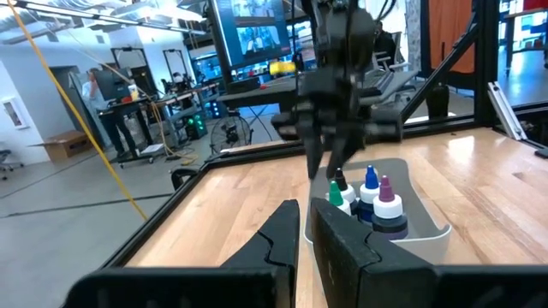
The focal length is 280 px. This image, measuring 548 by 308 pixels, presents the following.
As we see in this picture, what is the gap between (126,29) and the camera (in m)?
5.040

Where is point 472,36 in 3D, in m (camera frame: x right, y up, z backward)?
(0.451, 0.277, -0.630)

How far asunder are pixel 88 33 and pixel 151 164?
290.6 centimetres

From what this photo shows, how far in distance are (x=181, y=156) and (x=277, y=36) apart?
2.833 m

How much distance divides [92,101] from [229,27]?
3.654m

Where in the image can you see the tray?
(415, 233)

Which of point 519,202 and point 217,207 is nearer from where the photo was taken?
point 519,202

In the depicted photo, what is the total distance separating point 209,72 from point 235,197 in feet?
16.460

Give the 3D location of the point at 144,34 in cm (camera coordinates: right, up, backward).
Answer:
(-240.4, 223.5, -502.0)

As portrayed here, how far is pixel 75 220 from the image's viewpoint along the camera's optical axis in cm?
276.2

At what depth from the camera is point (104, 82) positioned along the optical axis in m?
3.853

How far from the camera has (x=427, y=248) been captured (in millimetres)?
247

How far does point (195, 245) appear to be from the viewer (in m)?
0.463

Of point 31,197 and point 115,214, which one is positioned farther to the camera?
point 31,197

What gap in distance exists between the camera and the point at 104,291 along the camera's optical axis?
36 mm

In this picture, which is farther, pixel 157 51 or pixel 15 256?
pixel 157 51

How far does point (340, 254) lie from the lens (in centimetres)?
7.2

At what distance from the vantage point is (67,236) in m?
2.474
